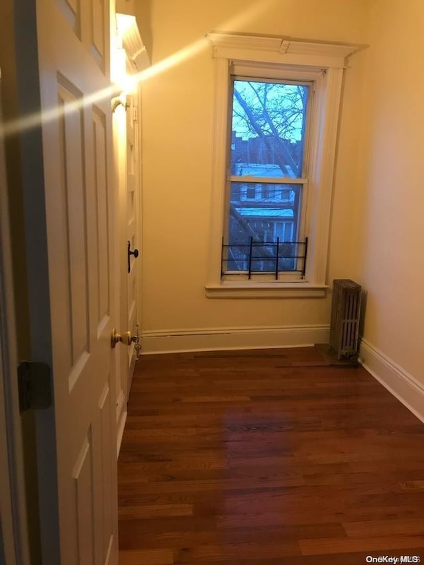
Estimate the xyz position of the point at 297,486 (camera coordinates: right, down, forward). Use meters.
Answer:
(0.42, 1.00, 2.04)

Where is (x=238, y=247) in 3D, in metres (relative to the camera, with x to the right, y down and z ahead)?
(0.24, -0.31, 3.67)

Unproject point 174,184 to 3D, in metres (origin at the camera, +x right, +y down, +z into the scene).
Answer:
(-0.30, -0.79, 3.36)

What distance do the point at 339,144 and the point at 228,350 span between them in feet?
6.55

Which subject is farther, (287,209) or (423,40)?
(287,209)

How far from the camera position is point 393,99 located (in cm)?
302

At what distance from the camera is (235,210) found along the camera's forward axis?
361cm

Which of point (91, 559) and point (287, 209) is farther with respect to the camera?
point (287, 209)

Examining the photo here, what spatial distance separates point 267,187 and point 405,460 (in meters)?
2.31

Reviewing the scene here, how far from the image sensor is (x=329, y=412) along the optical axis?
2.72m

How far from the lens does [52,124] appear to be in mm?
729

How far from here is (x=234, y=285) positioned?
3629mm

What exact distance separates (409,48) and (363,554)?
2.99 metres

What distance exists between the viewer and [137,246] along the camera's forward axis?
3.28 meters

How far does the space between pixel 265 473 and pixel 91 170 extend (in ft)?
5.75

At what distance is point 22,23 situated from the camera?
0.63 meters

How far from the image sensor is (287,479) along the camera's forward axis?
6.86 feet

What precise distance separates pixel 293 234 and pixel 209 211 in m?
0.83

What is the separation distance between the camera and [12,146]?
0.66 metres

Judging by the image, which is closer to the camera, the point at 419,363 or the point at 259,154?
the point at 419,363

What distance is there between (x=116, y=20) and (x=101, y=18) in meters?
0.94

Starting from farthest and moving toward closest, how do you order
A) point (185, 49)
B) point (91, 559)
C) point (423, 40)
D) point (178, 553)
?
point (185, 49) > point (423, 40) > point (178, 553) > point (91, 559)

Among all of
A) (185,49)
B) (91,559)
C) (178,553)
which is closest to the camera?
(91,559)
